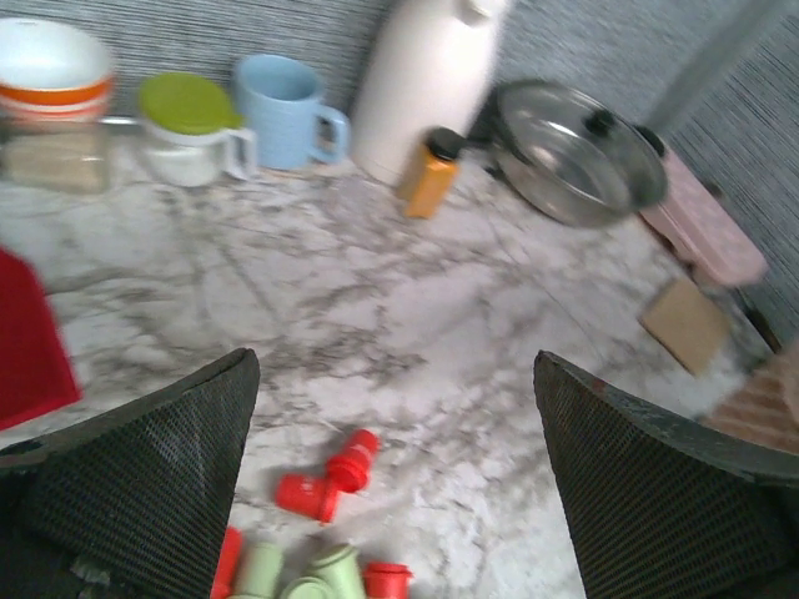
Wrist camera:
To push the red cloth at (38, 381) off the farther of the photo's left and right edges, which side of it do I poke, right or left? Answer: Left
In an unaltered print of this photo, which half, right or left, should you tell a friend to check for the part of the red cloth at (38, 381)? Answer: Left
Relative to the spice jar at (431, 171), is a rightward gripper move in the camera view a move away from or toward it? Answer: Toward
